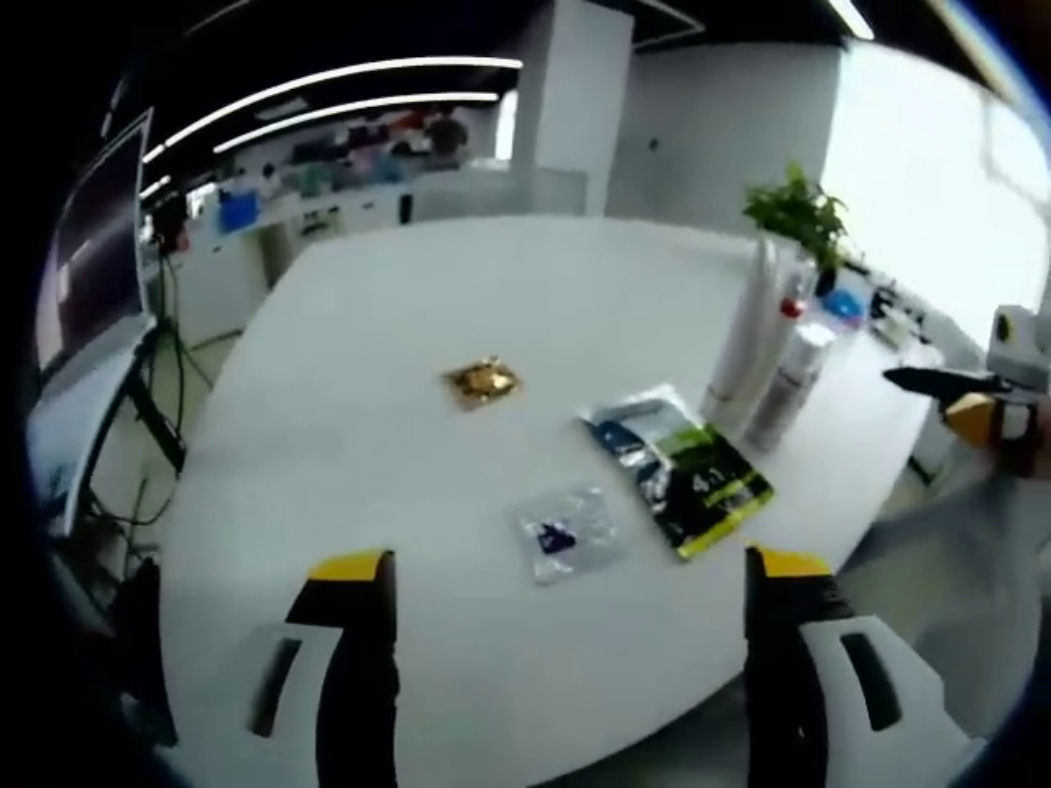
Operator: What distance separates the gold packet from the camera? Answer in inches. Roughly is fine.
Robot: Roughly 13 in
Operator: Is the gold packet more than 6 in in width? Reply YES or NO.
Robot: NO
